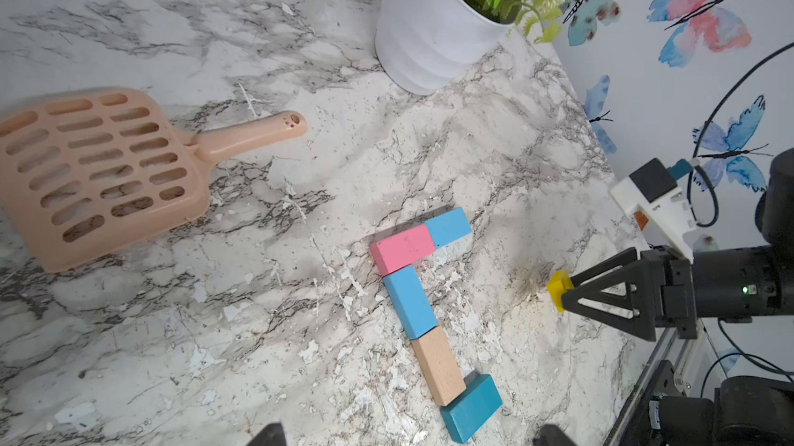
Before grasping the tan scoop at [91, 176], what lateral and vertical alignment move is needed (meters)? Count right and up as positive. (-0.186, +0.045)
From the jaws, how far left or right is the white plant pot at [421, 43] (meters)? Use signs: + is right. +0.013
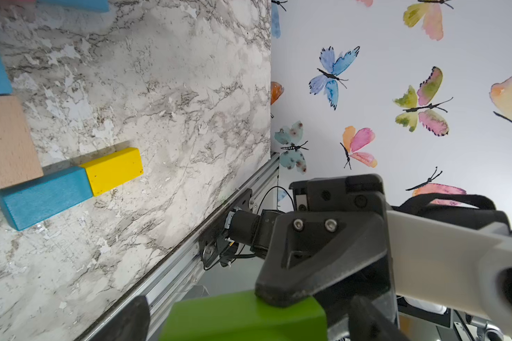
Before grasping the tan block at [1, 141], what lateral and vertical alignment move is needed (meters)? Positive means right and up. (-0.178, +0.031)
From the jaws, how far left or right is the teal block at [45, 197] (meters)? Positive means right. -0.172
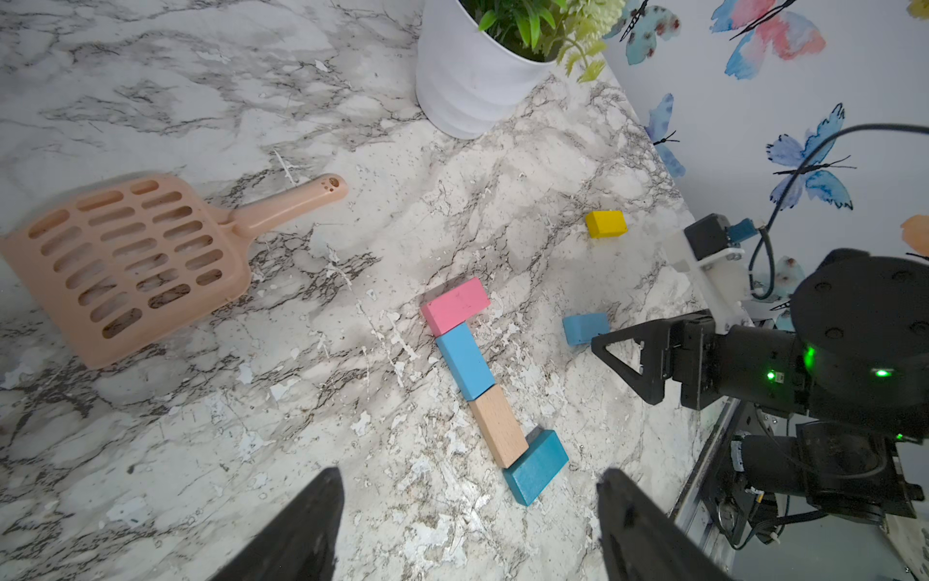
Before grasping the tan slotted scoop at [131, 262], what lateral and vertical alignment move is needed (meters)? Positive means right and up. (-0.198, +0.019)
